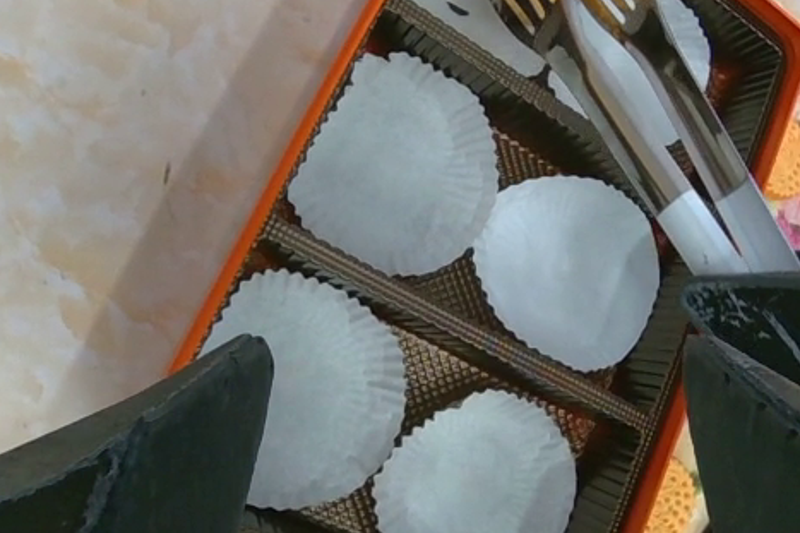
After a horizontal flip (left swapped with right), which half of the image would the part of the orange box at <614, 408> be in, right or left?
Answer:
left
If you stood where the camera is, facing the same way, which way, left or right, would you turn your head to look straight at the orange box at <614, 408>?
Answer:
right
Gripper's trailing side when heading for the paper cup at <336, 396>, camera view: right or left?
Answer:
right
